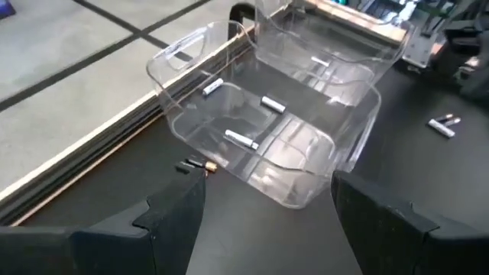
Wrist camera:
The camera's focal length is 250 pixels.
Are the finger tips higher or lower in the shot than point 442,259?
Higher

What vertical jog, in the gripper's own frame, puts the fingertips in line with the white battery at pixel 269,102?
0.028 m down

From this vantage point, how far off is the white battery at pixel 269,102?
0.422 m

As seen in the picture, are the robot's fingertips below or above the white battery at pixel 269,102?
Below

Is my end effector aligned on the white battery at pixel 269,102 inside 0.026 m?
No

